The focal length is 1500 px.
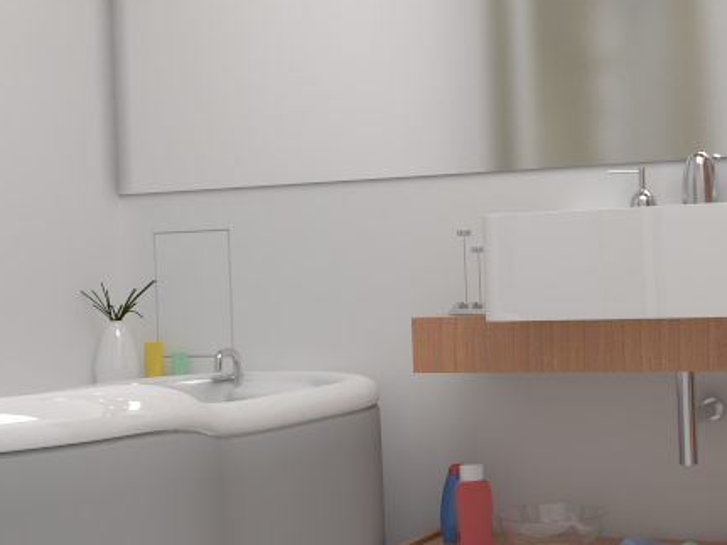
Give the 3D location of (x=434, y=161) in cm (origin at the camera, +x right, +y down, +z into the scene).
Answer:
(18, -27, 367)

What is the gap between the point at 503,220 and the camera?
301 cm

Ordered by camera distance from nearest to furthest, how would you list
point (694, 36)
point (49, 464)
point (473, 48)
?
1. point (49, 464)
2. point (694, 36)
3. point (473, 48)

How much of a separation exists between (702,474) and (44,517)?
1674mm

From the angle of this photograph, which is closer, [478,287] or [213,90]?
[478,287]

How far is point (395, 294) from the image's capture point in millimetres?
3737

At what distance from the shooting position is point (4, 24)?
372 centimetres

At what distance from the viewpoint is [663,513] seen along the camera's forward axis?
343 centimetres

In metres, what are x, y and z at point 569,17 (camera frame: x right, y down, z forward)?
(0.49, -0.60, 3.50)

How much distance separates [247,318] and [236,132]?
0.48m

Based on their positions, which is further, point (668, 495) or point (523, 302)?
point (668, 495)

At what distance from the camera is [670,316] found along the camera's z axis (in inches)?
112

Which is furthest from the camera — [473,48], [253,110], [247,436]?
[253,110]

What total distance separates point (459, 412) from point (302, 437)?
63 cm

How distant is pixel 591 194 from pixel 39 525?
66.3 inches

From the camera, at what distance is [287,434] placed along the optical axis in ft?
10.2

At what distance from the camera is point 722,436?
11.0ft

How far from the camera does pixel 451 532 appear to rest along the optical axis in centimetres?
351

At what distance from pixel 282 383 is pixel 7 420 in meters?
1.54

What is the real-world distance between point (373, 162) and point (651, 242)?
1.05m

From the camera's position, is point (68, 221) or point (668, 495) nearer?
point (668, 495)

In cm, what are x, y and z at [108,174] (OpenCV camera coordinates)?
(-68, -26, 407)

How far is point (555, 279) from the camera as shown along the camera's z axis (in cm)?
296
